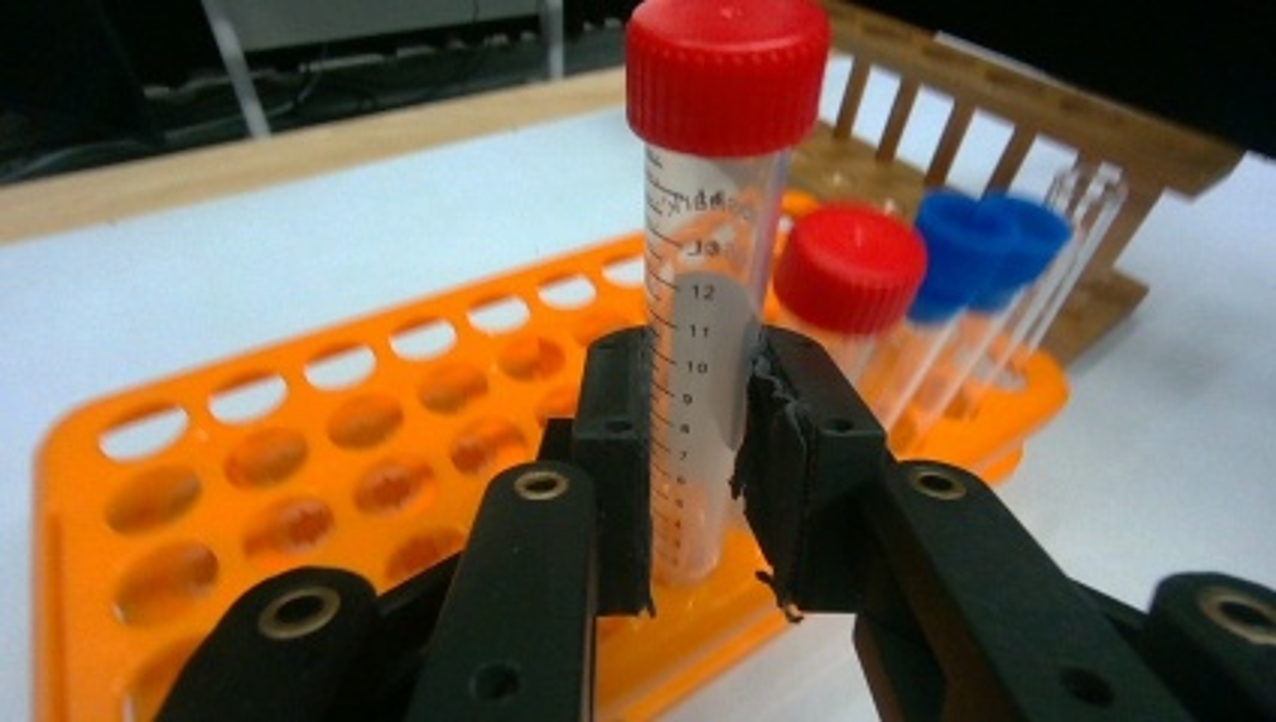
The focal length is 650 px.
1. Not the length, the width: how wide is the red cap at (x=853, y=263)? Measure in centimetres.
I'd estimate 1.9cm.
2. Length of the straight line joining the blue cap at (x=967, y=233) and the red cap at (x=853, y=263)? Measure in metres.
The distance is about 0.028m.
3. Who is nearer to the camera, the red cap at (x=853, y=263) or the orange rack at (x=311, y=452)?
That's the red cap.
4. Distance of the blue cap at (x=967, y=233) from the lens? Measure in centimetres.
I'd estimate 10.5cm.
